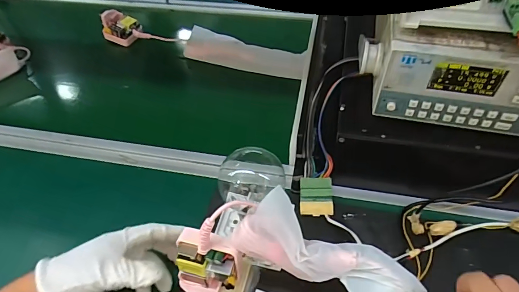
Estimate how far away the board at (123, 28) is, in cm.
74.1
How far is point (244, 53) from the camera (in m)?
0.649
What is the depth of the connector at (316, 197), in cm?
45.6
